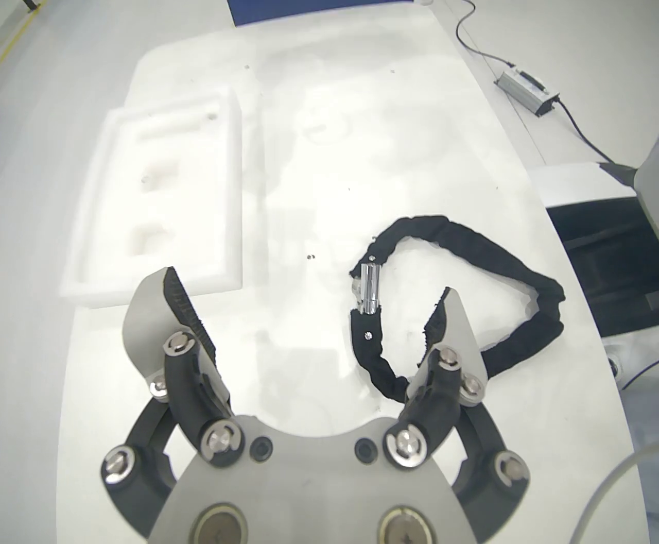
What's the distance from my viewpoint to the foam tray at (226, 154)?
0.309 meters

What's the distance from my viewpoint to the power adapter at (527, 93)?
1.055 meters

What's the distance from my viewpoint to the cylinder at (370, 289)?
0.238 meters

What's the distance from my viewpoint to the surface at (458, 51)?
1.254 meters

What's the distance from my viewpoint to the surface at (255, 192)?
0.331 meters

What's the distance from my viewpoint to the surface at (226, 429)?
0.060 meters

